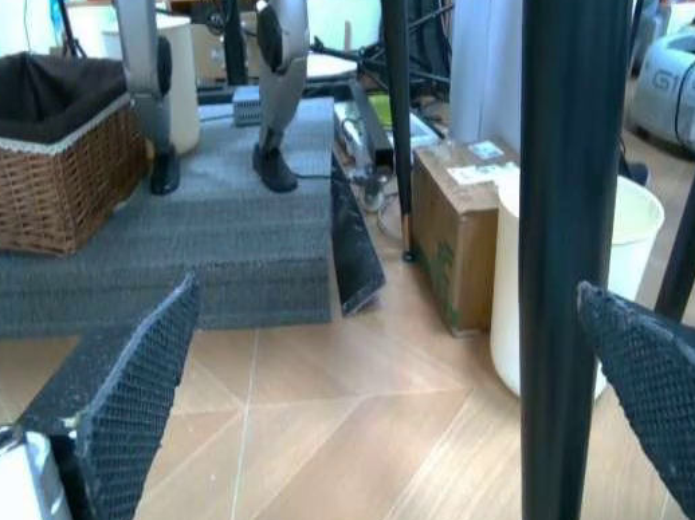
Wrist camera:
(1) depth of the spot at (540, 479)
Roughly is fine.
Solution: Around 30 centimeters
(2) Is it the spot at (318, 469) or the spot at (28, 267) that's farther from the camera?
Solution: The spot at (28, 267)
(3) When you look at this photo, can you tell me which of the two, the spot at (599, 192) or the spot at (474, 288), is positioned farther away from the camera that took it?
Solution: The spot at (474, 288)
